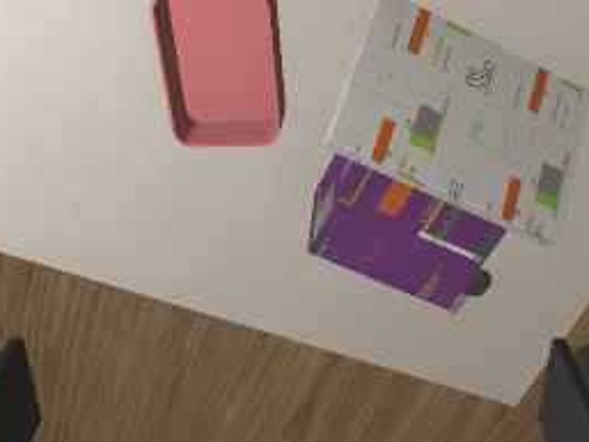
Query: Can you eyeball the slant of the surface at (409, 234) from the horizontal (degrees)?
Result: 0
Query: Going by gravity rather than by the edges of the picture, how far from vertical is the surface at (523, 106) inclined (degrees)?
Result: 38
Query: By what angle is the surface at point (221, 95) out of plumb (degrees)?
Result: 90
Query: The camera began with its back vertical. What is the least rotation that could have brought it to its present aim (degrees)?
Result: 57
